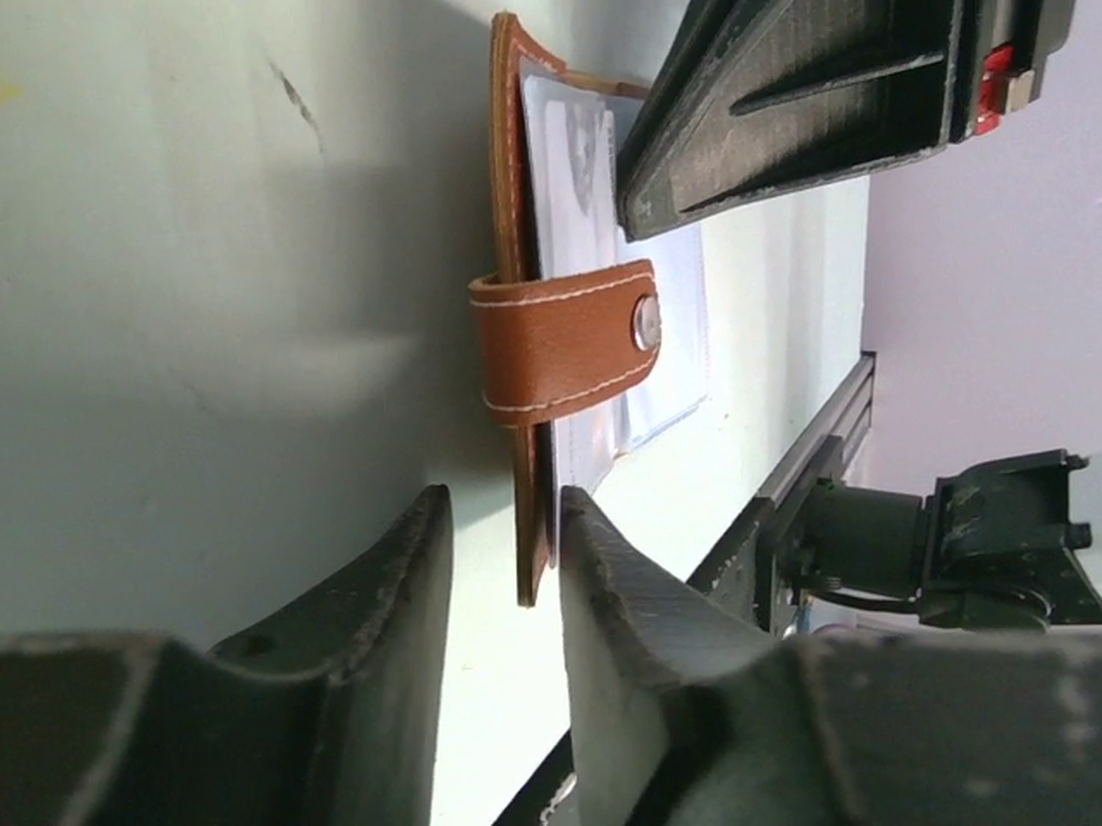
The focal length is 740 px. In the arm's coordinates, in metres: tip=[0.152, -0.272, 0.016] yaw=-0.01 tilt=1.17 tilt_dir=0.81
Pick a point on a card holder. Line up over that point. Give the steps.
Card holder: pixel (565, 351)
Spot straight below the gripper: (503, 504)
Offset right in the image ≈ -0.001 m
Offset up in the image ≈ 0.031 m
Image right, in the arm's axes = (cos(yaw), sin(yaw)) = (cos(-0.01), sin(-0.01)) = (1.000, -0.010)
Image up, in the arm's axes = (-sin(yaw), cos(yaw)) = (0.010, 1.000)
Move = offset right × image right + offset up × image up = -0.001 × (1.000, -0.010) + 0.031 × (0.010, 1.000) = (-0.001, 0.031) m
Target = tip + move = (0.152, -0.272) + (-0.001, 0.031) = (0.151, -0.241) m
Distance to move = √((-0.001)² + 0.031²) = 0.031 m
Lined up before the move (within 0.02 m)? 0.031 ≥ 0.02, so no
